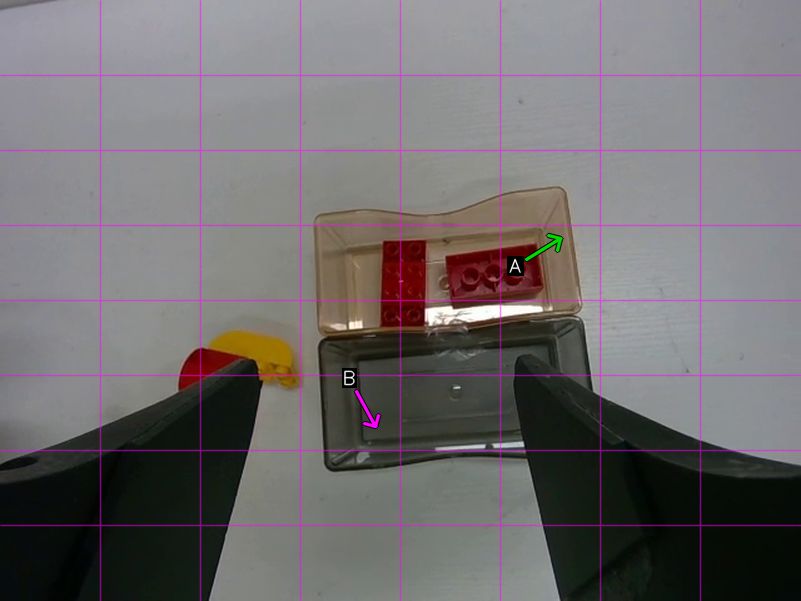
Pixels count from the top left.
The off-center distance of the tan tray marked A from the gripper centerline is 105 millimeters to the right.
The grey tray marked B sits 217 millimeters from the gripper's fingertips.
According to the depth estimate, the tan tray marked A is 313 millimeters from the camera.
